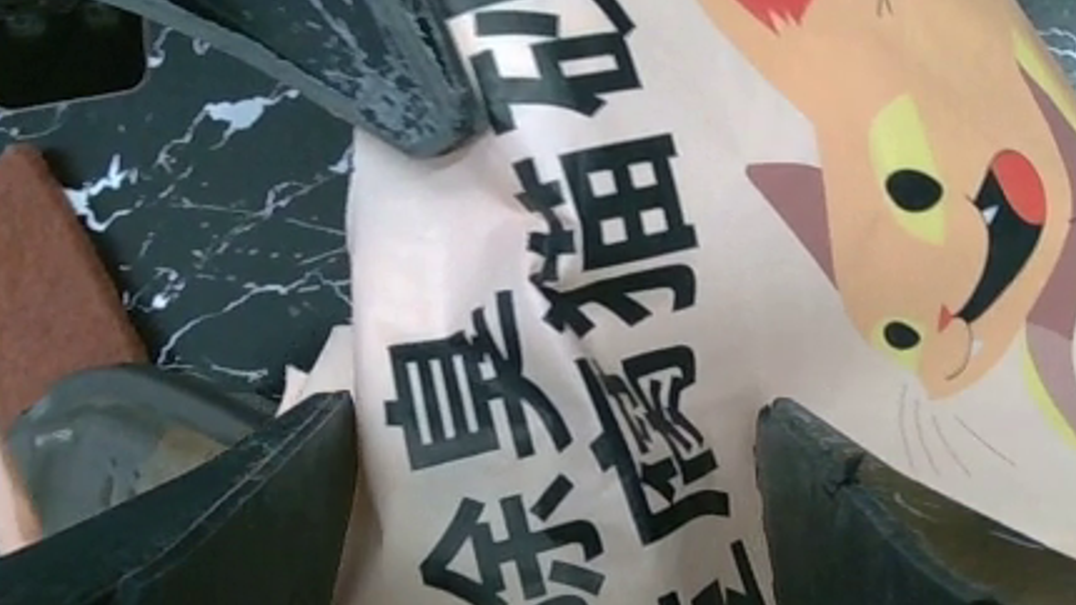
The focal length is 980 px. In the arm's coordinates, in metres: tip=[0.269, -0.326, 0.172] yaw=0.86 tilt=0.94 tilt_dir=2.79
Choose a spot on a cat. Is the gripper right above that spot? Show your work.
Cat: at (959, 208)
Spot straight below the gripper: (554, 425)
Gap right in the picture ≈ 0.054 m
Gap up in the picture ≈ 0.036 m
Picture right, in the arm's axes = (cos(yaw), sin(yaw)) = (cos(0.86), sin(0.86)) = (0.652, 0.758)
Picture up, in the arm's axes = (-sin(yaw), cos(yaw)) = (-0.758, 0.652)
Move = gap right × picture right + gap up × picture up = 0.054 × (0.652, 0.758) + 0.036 × (-0.758, 0.652) = (0.008, 0.064) m
Goal = tip + move = (0.269, -0.326) + (0.008, 0.064) = (0.277, -0.262) m
Distance to move = √(0.008² + 0.064²) = 0.064 m
Lined up (within 0.02 m)? 0.064 ≥ 0.02, so no
